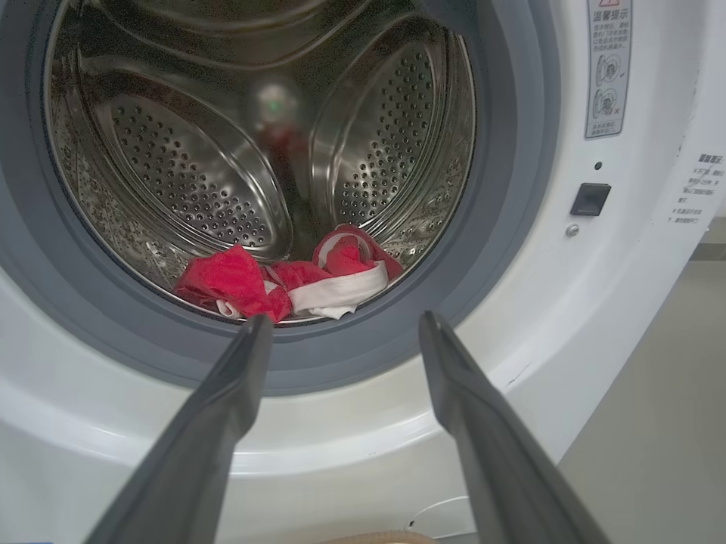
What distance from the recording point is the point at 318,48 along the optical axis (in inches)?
16.04

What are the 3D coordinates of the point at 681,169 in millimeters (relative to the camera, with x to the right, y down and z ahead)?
(189, -61, 223)

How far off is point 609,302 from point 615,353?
0.206ft

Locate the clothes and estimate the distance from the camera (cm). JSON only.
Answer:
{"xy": [283, 279], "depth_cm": 37.1}

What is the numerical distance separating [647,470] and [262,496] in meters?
0.59

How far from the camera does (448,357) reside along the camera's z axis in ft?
0.28

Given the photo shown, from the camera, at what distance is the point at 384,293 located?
0.32 metres

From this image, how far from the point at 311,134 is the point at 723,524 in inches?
30.60

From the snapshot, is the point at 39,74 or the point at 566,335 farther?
the point at 566,335

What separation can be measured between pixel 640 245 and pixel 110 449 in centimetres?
39.9

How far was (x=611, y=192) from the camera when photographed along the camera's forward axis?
0.24 m

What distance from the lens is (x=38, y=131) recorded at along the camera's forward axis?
192mm

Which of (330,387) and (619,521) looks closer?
(330,387)

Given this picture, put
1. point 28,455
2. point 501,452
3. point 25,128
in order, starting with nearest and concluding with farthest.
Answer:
point 501,452
point 25,128
point 28,455

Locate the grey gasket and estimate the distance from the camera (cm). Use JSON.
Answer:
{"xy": [503, 227], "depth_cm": 24.0}

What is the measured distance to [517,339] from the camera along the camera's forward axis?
296mm

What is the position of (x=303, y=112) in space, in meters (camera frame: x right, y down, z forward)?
(-0.074, -0.198, 0.454)

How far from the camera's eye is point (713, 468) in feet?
1.94

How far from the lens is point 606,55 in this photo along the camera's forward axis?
0.639 ft
